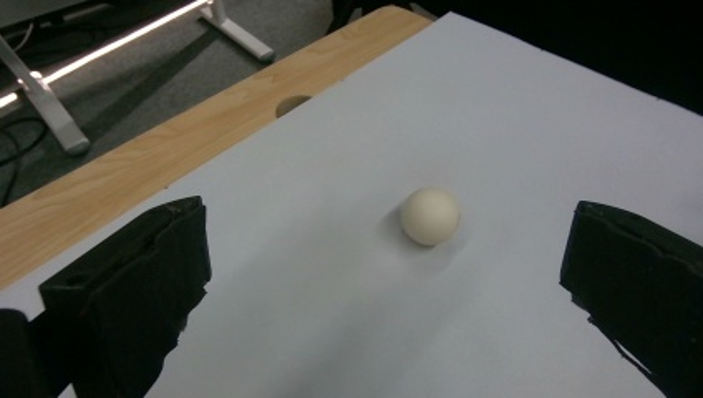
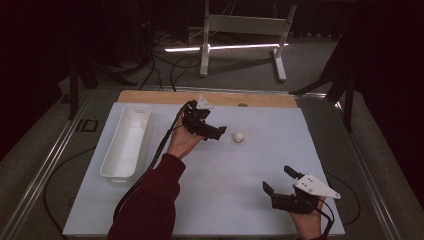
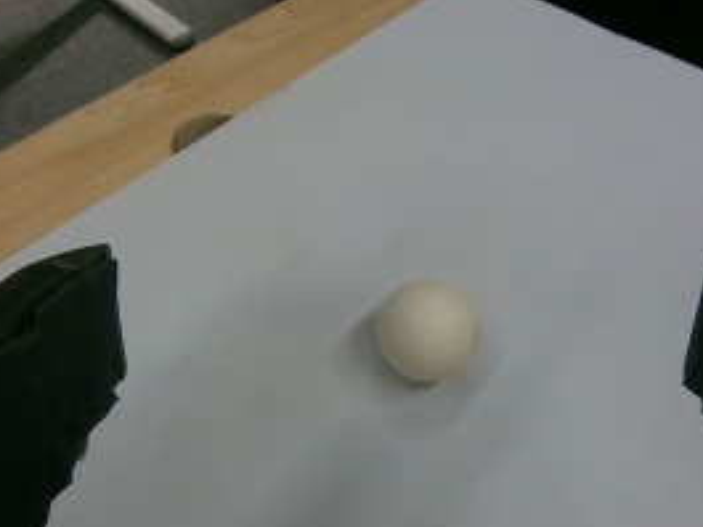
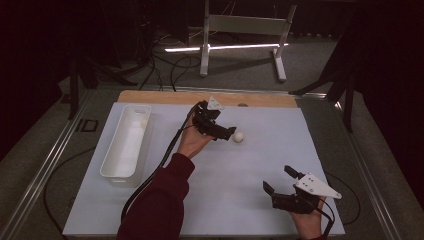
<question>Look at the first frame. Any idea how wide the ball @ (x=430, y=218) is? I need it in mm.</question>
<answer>roughly 41 millimetres</answer>
